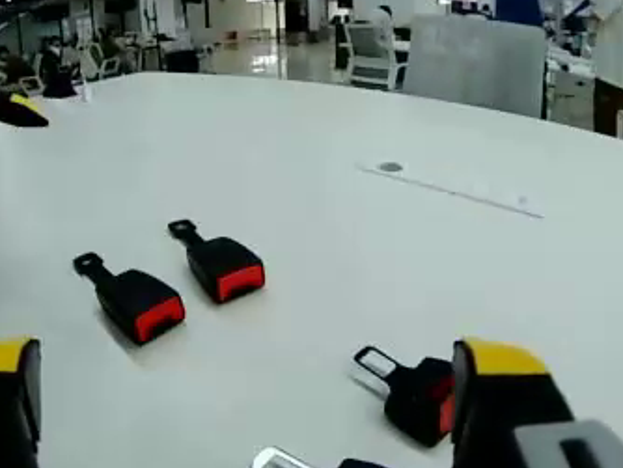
Prompt: Tell me the distance between the surface at (532, 97) and the surface at (401, 435).
[1] 67.9 centimeters
[2] 104.8 centimeters
Response: 2

Prompt: Report the depth value at the surface at (21, 411).
[1] 4.9 centimeters
[2] 9.0 centimeters
Response: 2

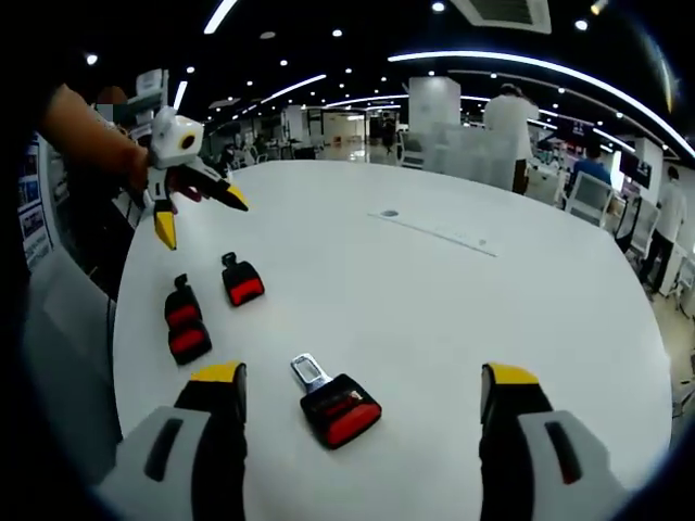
Prompt: Tell me the distance between the surface at (463, 174) and the surface at (526, 202).
[1] 32.5 centimeters
[2] 15.4 centimeters
Response: 1

Prompt: Report the depth value at the surface at (463, 174).
[1] 467.1 centimeters
[2] 155.6 centimeters
[3] 269.6 centimeters
[4] 89.8 centimeters
Response: 4

